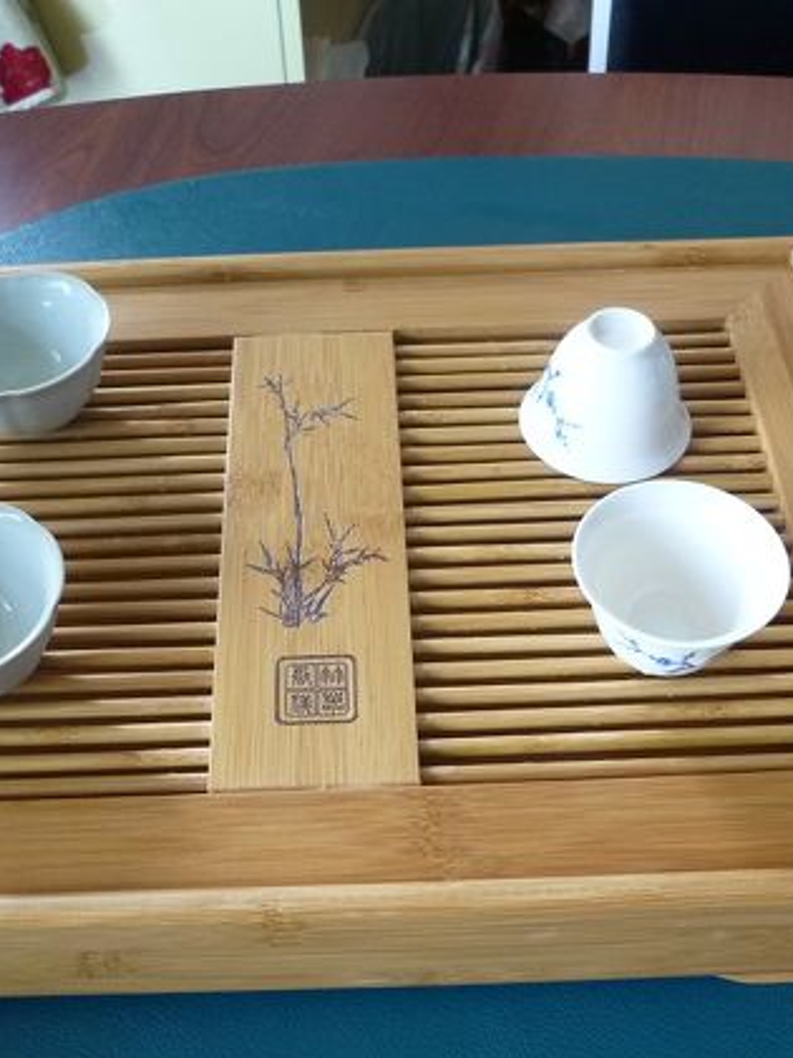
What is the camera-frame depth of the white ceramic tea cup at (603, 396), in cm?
40.4
